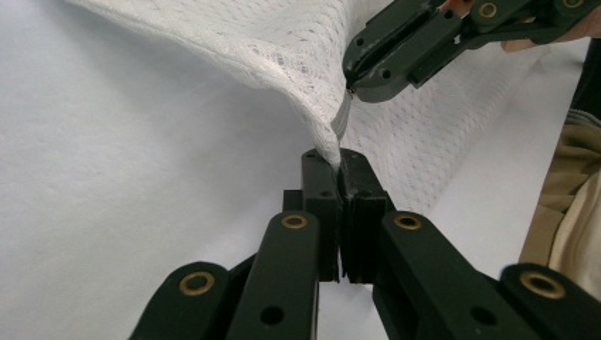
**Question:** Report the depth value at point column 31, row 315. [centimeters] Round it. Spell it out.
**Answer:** nine centimetres

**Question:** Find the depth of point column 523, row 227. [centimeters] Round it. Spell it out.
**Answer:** nineteen centimetres

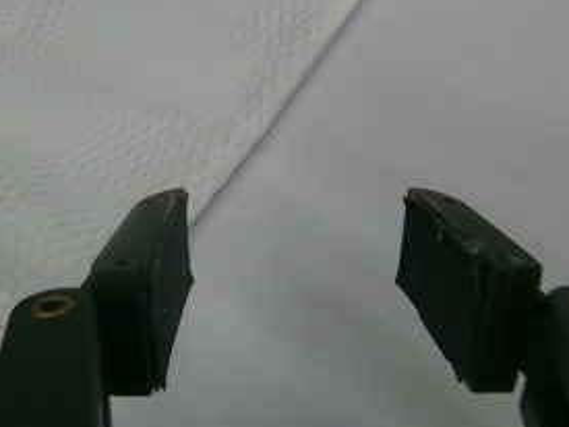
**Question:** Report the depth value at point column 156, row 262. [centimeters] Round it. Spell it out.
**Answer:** seven centimetres

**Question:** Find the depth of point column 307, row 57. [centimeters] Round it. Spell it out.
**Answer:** nineteen centimetres

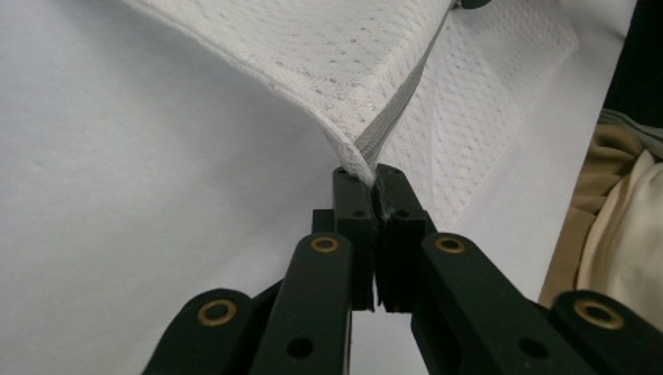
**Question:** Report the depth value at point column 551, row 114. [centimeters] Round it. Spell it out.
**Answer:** twenty-two centimetres

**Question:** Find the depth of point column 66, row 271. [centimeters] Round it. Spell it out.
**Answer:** nine centimetres

